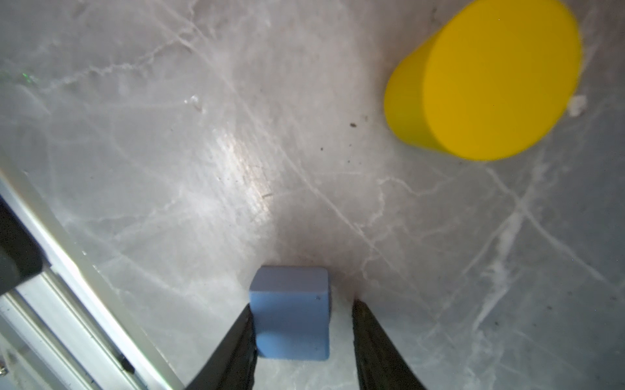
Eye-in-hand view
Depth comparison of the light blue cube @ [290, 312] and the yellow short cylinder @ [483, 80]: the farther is the light blue cube.
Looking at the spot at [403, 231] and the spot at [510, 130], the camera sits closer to the spot at [510, 130].
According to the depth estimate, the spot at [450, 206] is 3.2 in from the camera.
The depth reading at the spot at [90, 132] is 3.4 in.
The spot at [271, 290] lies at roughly 3.1 in from the camera.
